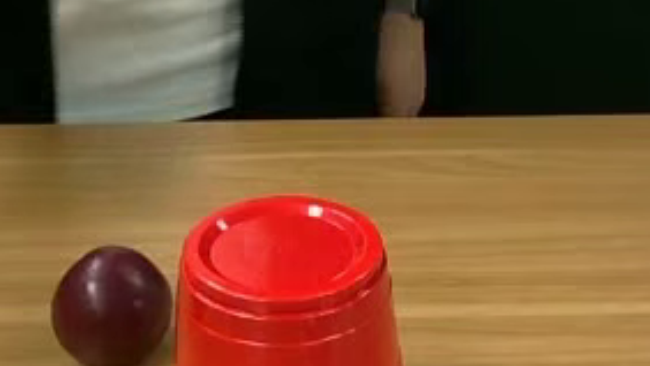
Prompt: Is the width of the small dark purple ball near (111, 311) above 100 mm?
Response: no

